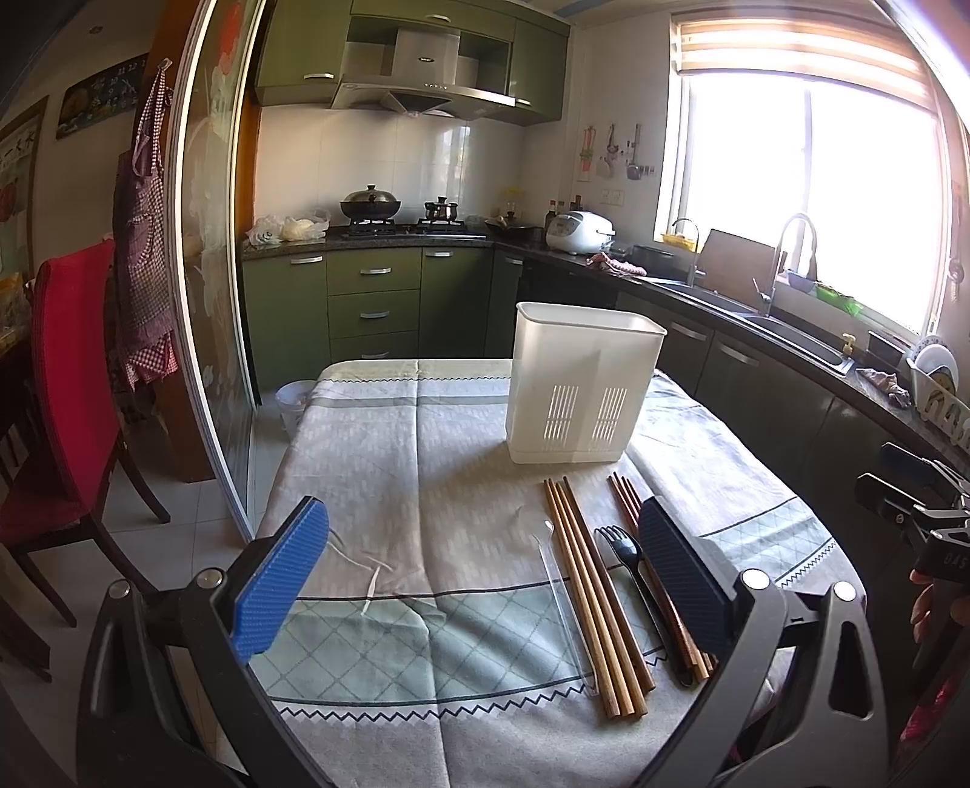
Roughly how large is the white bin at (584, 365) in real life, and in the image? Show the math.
True span: about 16.3 cm
Opposite edges: (577, 461), (592, 308)
Span in pixels = sqrt((592 - 577)^2 + (461 - 308)^2) = 154 px
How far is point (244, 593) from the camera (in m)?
0.061
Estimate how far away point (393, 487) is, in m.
0.339
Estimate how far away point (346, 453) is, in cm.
37.8
